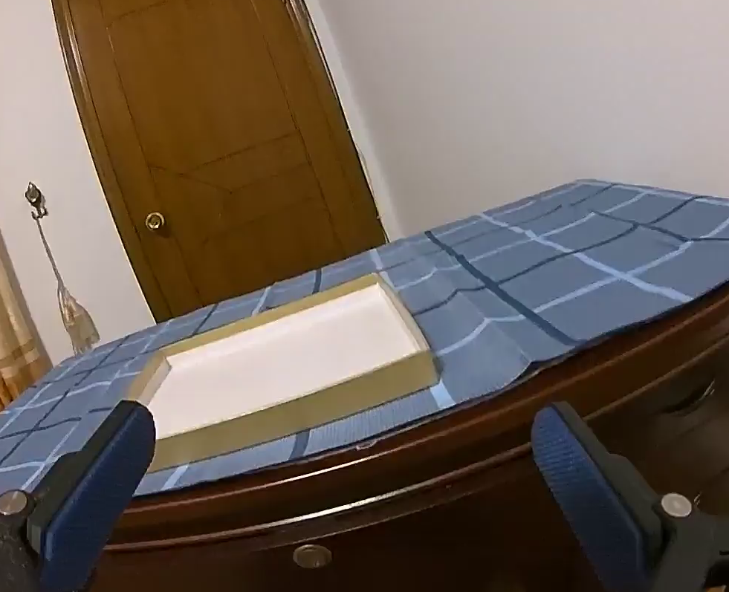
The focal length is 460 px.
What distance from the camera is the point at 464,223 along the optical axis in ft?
2.827

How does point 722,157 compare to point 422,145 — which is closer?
point 722,157

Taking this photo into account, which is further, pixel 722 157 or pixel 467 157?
pixel 467 157

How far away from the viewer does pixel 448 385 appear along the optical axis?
35.5cm

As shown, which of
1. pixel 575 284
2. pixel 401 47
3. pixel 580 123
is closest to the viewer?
pixel 575 284

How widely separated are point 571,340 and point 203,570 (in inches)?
13.87

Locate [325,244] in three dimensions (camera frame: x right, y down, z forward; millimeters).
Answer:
(-148, -195, 1711)

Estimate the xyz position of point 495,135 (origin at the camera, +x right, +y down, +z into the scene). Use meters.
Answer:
(0.326, -0.391, 1.047)

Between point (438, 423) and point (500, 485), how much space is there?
2.78 inches

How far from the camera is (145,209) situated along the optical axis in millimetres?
1431

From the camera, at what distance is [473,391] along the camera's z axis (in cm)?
33.2

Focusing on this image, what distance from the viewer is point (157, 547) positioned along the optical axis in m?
0.306

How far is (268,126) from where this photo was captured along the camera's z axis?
1.563m

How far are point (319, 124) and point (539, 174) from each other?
956mm

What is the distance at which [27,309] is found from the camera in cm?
128.8

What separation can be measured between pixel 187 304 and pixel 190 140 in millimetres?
582

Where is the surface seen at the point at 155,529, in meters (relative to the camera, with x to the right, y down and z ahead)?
(-0.164, 0.189, 0.305)

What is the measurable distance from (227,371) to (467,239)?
44.1 centimetres

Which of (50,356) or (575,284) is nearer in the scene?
(575,284)

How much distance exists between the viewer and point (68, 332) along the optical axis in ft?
4.449

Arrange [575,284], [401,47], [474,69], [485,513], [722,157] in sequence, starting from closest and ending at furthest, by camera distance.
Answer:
1. [485,513]
2. [575,284]
3. [722,157]
4. [474,69]
5. [401,47]

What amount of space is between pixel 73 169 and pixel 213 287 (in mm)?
664

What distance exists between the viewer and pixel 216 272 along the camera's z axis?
61.81 inches
